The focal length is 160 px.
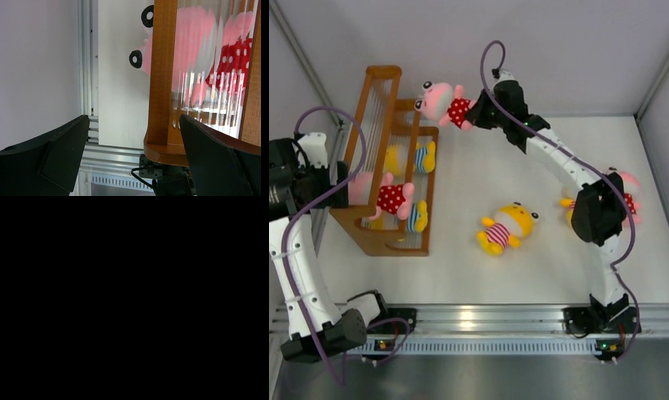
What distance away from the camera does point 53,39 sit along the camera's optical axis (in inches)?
15.39

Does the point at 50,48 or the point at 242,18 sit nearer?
the point at 242,18

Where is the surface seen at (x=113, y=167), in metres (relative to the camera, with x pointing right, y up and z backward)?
(-0.059, -0.215, -0.490)

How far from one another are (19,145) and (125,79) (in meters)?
0.38

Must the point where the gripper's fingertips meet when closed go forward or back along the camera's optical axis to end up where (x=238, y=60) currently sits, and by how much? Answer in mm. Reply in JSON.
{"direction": "forward", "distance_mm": 44}

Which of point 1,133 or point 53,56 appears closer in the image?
point 1,133

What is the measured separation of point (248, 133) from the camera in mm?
144

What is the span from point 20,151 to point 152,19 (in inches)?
8.13

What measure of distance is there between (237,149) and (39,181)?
0.09 metres

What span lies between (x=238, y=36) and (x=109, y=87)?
33.7 cm

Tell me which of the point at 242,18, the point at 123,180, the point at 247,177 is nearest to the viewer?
the point at 247,177

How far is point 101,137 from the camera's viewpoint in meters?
0.49

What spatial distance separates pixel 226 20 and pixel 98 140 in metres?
0.45

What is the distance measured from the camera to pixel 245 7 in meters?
0.18

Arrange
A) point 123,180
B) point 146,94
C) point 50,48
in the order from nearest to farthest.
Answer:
point 50,48, point 146,94, point 123,180

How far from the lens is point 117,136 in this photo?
0.48 meters

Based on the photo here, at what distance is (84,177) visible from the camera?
0.51 meters

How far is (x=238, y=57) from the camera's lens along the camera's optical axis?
0.632 ft

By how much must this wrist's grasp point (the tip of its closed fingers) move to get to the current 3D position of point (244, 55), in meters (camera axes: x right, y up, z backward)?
(0.134, 0.071, -0.041)

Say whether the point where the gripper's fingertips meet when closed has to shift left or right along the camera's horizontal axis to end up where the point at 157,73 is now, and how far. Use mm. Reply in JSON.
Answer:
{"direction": "right", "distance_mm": 22}

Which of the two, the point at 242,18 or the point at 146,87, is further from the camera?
the point at 146,87

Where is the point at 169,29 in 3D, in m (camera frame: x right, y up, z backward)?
(0.032, 0.060, -0.138)

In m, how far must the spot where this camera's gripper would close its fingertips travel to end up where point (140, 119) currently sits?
0.31

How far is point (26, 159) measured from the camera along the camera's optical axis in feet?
0.21

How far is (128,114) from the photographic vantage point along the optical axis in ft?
1.52

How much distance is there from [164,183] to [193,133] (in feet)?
0.91

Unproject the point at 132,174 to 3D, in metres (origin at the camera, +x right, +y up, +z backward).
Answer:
(0.000, -0.222, -0.459)
